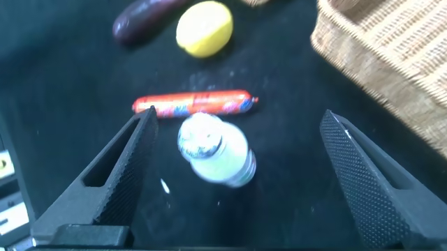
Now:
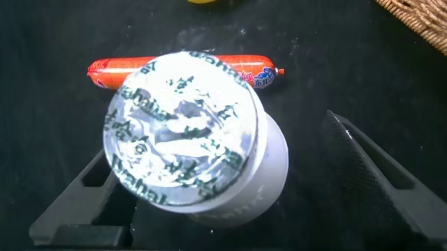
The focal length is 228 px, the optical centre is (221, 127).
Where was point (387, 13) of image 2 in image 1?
[323, 57]
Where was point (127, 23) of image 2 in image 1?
[155, 70]
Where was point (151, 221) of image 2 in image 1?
[179, 199]
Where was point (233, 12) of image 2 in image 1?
[225, 60]
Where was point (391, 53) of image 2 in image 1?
[326, 83]
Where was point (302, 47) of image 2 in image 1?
[271, 82]
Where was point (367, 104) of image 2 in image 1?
[312, 117]
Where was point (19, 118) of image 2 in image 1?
[85, 139]
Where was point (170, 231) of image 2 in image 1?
[191, 205]
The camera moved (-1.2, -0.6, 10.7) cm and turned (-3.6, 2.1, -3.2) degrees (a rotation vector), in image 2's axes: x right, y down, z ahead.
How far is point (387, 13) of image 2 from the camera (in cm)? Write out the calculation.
In image 1: (323, 57)
Lens distortion: small
Without the rotation = (323, 57) rotated by (3.6, -2.1, 3.2) degrees = (319, 48)
Parallax in x = 319 - 387 = -68 px
Pixels from centre = 319 - 221 = 98 px
Depth = (focal length * move right - pixels from centre * move ahead) / parallax = (228 * (-1.2) - 98 * 10.7) / (-68) = (-273.6 - 1048.6) / (-68) = -1322.2 / (-68) = 19.4 cm
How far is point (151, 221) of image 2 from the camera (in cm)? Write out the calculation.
In image 1: (179, 199)
Lens distortion: small
Without the rotation = (179, 199) rotated by (3.6, -2.1, 3.2) degrees = (168, 181)
Parallax in y = 181 - 221 = -40 px
Pixels from centre = 181 - 127 = 54 px
Depth = (focal length * move down - pixels from centre * move ahead) / parallax = (228 * (-0.6) - 54 * 10.7) / (-40) = (-136.8 - 577.8) / (-40) = -714.6 / (-40) = 17.9 cm
